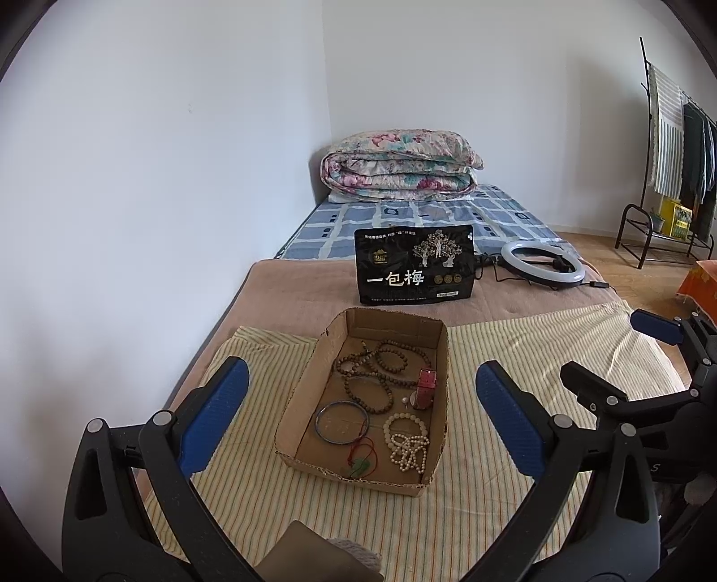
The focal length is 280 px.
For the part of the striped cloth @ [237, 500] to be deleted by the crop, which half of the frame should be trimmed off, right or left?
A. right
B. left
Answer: B. left
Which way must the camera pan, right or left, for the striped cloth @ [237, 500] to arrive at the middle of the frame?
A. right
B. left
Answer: B. left
